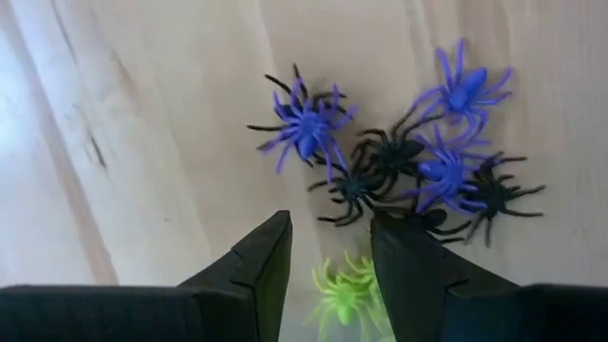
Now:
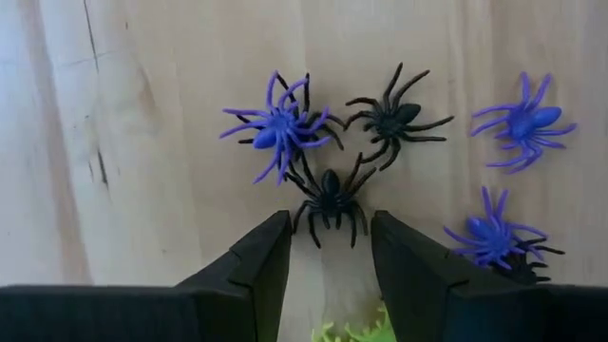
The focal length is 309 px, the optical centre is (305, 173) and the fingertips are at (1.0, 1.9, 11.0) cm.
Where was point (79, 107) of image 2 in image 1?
[67, 98]
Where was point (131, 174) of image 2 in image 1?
[125, 154]
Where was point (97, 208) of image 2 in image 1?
[100, 189]
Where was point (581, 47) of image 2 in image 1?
out of view
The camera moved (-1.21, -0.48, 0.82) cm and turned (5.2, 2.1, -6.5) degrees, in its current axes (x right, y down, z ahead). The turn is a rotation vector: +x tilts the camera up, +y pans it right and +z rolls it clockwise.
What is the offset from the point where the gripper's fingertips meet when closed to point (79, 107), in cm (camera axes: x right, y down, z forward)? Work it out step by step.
Match in image 1: (67, 98)
Lens distortion: small
With the camera's turn undone = (67, 98) rotated by (-5.2, -2.1, 6.5) degrees = (63, 98)
Parallax in x = 63 − 79 = -16 px
Pixels from centre = 63 − 305 = -242 px
Depth = (focal length × move right − pixels from centre × move ahead) / parallax = (309 × (-1.21) − (-242) × 0.82) / (-16) = (-373.89 − (-198.44)) / (-16) = -175.45 / (-16) = 11.0 cm
Right of the camera ≈ -8.2 cm
Down from the camera ≈ -2.4 cm
From the fingertips = (right, down, depth) − fingertips = (-8.2, -2.4, 11.0) − (1.0, 1.9, 11.0) = (-9.2, -4.3, 0.0) cm
Would closing now pinch that exact spot? no
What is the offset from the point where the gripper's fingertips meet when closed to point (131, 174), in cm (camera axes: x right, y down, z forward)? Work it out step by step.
Match in image 1: (125, 154)
Lens distortion: small
With the camera's turn undone = (125, 154) rotated by (-5.2, -2.1, 6.5) degrees = (112, 161)
Parallax in x = 112 − 131 = -19 px
Pixels from centre = 112 − 305 = -193 px
Depth = (focal length × move right − pixels from centre × move ahead) / parallax = (309 × (-1.21) − (-193) × 0.82) / (-19) = (-373.89 − (-158.26)) / (-19) = -215.63 / (-19) = 11.3 cm
Right of the camera = (x − centre x) × depth / focal length = (131 − 305) × 11.3 / 309 = -6.4 cm
Down from the camera = (y − centre y) × depth / focal length = (174 − 173) × 11.3 / 309 = 0.0 cm
From the fingertips = (right, down, depth) − fingertips = (-6.4, 0.0, 11.3) − (1.0, 1.9, 11.0) = (-7.4, -1.9, 0.3) cm
Would closing now pinch that exact spot? no
